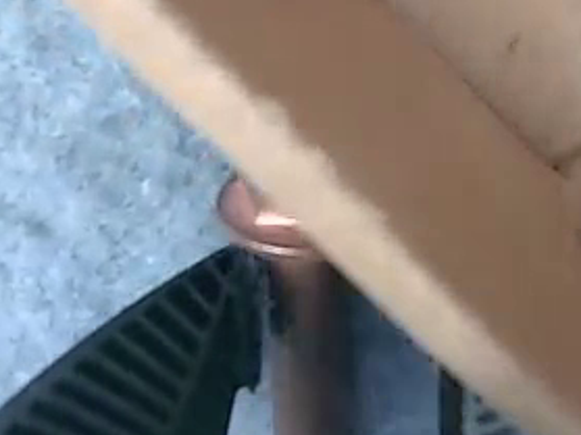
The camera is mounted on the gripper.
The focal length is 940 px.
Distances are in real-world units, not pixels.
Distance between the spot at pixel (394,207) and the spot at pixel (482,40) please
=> 4.7 centimeters
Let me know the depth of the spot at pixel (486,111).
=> 10.6 centimeters
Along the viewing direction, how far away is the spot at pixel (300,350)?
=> 11.8 centimeters
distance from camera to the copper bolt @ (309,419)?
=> 12.5 centimeters
